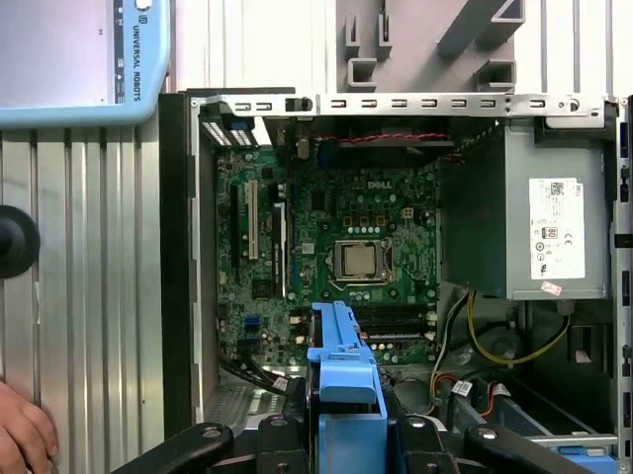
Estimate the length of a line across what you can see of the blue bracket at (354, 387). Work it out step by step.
Actual span ≈ 2.0 cm
Edge pixels: (320, 391), (380, 385)
Span in pixels = sqrt((380 - 320)^2 + (391 - 385)^2) = 60 px
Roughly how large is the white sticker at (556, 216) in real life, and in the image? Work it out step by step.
Actual span ≈ 7.7 cm
Edge pixels: (556, 179), (558, 279)
Span in pixels = sqrt((558 - 556)^2 + (279 - 179)^2) = 100 px
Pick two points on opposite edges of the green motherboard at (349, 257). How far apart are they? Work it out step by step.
Actual span ≈ 24.2 cm
Edge pixels: (219, 257), (436, 257)
Span in pixels = 436 - 219 = 217 px
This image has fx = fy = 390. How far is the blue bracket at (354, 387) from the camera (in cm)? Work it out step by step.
Distance from the camera = focal length * actual span / span in pixels = 390 * 2.0 / 60 = 13.0 cm
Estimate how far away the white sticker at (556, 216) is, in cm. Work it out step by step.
Distance from the camera = focal length * actual span / span in pixels = 390 * 7.7 / 100 = 30.0 cm
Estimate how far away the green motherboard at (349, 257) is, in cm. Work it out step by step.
Distance from the camera = focal length * actual span / span in pixels = 390 * 24.2 / 217 = 43.5 cm
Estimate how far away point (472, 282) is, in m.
0.364
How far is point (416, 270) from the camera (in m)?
0.439
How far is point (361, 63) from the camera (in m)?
0.412
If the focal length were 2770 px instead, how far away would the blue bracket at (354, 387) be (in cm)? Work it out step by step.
Distance from the camera = focal length * actual span / span in pixels = 2770 * 2.0 / 60 = 92.3 cm
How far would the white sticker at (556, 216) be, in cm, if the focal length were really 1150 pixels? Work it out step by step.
Distance from the camera = focal length * actual span / span in pixels = 1150 * 7.7 / 100 = 88.5 cm
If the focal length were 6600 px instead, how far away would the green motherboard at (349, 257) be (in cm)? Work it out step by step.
Distance from the camera = focal length * actual span / span in pixels = 6600 * 24.2 / 217 = 736.0 cm
